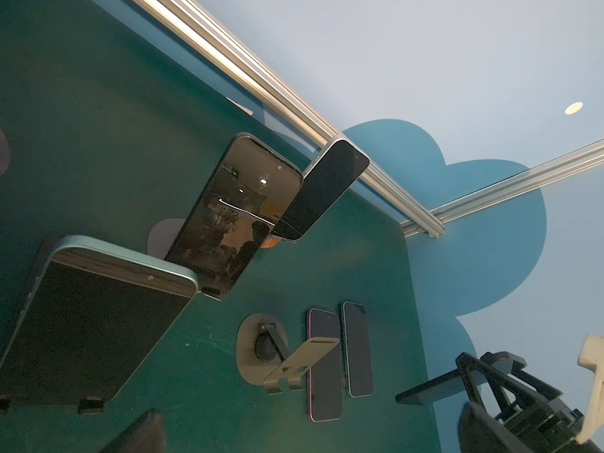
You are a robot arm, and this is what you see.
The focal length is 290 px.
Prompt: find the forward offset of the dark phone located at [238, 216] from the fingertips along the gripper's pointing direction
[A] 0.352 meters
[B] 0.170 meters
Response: B

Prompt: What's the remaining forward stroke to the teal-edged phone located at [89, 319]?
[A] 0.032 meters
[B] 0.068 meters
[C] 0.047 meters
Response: B

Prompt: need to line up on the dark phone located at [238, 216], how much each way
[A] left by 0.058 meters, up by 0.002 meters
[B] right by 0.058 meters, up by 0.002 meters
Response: A

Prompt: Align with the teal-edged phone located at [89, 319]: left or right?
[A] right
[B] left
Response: B

